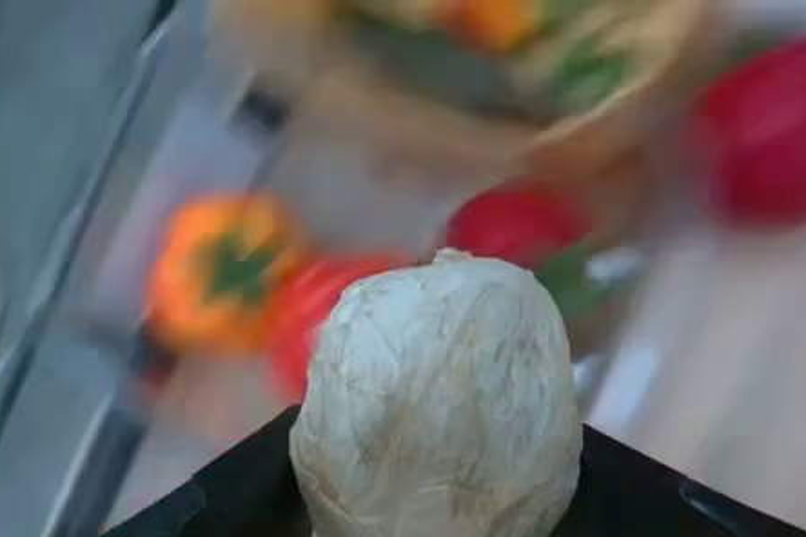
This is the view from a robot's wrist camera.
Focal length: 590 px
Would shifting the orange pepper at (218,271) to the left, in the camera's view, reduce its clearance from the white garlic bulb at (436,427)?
No
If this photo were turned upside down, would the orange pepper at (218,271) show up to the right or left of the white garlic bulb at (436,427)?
Right
